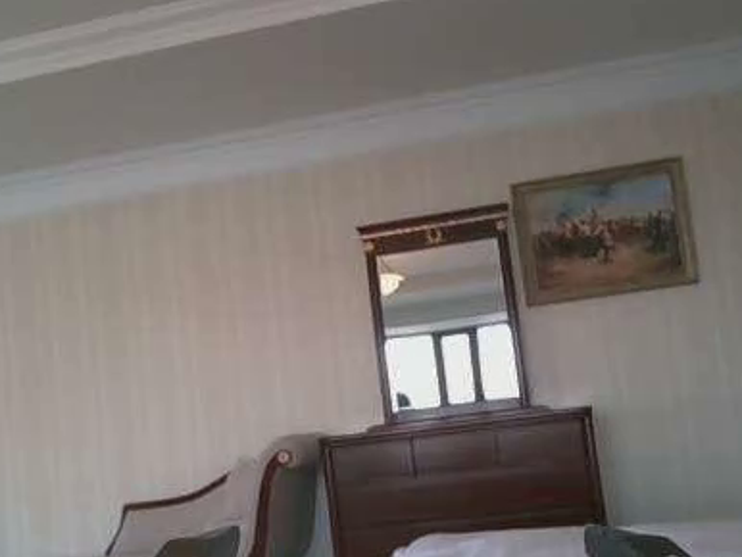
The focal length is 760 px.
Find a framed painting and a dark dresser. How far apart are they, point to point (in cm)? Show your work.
Framed painting: pixel (602, 233), depth ≈ 352.9 cm
Dark dresser: pixel (504, 471), depth ≈ 310.4 cm
Offset across the image ≈ 118.1 cm
Depth offset = 352.9 - 310.4 = 42.5 cm
Distance = √(offset across the image² + depth offset²) = √(118.1² + 42.5²) = 125.5 cm
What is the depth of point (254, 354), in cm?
379.4
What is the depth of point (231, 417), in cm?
379.5
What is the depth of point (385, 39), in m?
3.068
